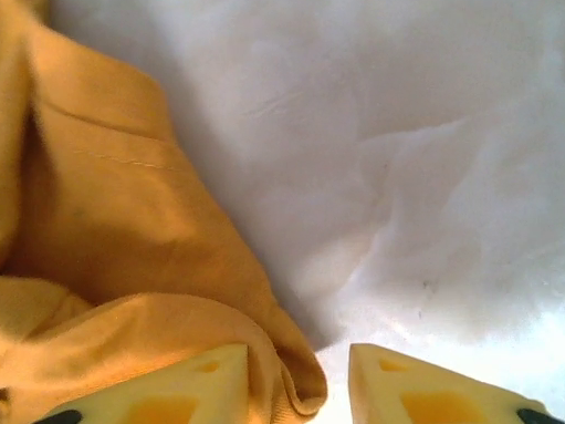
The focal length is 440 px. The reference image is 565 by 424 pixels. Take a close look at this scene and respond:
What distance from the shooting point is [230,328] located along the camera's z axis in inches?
3.96

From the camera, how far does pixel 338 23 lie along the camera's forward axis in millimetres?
97

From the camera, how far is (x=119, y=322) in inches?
3.97

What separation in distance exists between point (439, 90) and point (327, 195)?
0.04 m

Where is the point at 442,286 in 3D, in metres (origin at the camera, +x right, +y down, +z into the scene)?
(0.039, 0.018, 0.104)

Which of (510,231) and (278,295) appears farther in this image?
(278,295)

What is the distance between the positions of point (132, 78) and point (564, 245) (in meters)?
0.11

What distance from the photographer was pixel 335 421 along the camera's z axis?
0.12 metres

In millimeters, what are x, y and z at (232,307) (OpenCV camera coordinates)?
(-12, 24, 110)

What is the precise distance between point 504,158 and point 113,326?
0.10 meters

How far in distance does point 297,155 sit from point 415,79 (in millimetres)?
32

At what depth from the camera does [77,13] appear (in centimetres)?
11.6

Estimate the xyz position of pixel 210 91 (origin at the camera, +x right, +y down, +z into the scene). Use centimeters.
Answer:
(-1.8, -3.0, 11.0)

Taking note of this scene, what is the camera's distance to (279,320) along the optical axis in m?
0.11

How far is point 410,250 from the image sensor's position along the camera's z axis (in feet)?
0.34

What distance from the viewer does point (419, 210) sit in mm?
101

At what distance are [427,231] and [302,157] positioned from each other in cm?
3.5

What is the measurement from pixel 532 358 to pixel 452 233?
36 mm

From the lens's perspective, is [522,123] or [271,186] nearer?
[522,123]

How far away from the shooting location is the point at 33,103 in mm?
117

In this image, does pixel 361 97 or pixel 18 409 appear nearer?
pixel 361 97
